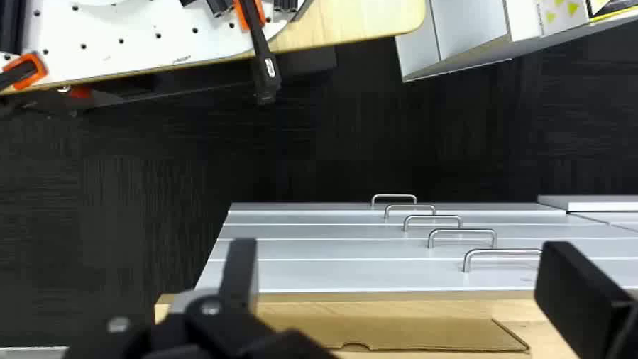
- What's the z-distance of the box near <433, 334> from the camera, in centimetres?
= 48
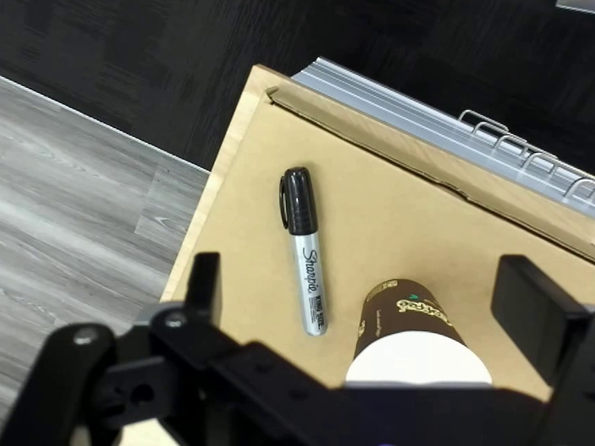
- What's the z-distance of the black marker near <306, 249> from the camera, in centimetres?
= 39
